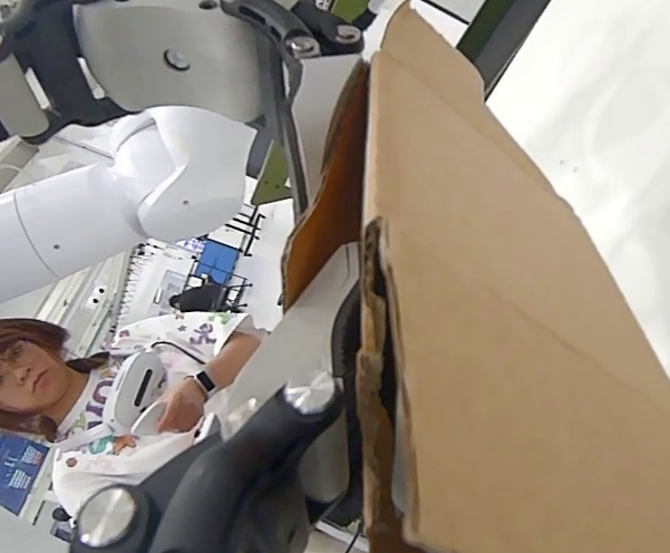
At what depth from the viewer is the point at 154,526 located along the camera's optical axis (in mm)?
74

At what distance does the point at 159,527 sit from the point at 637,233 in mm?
297

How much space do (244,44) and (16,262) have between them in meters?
0.437

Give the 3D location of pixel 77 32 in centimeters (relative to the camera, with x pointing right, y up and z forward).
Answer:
(-7.6, 7.2, 15.6)

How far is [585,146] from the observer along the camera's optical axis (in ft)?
1.174

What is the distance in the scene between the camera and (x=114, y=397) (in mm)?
1024

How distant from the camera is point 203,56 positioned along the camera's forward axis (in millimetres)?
159

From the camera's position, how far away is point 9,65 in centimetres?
14.8

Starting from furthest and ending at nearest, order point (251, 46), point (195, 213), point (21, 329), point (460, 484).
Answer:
point (21, 329) → point (195, 213) → point (251, 46) → point (460, 484)

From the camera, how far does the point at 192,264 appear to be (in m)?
5.926

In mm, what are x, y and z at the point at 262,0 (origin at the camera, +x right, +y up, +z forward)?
(-21, 77, 145)

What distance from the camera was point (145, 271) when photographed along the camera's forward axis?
599.7 cm

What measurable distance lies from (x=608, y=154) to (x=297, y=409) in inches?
12.96

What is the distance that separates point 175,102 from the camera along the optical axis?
0.176 metres

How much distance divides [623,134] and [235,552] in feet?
1.130

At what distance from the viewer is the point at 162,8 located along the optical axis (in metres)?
0.147

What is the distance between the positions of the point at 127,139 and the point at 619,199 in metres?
0.407

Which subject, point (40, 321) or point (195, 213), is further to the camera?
point (40, 321)

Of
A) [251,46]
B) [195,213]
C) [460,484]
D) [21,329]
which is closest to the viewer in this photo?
[460,484]

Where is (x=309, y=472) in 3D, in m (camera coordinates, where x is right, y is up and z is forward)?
(-0.004, -0.029, 0.082)

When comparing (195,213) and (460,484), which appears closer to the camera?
(460,484)

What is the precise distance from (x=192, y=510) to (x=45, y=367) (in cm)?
110.7

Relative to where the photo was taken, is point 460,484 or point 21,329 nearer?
point 460,484
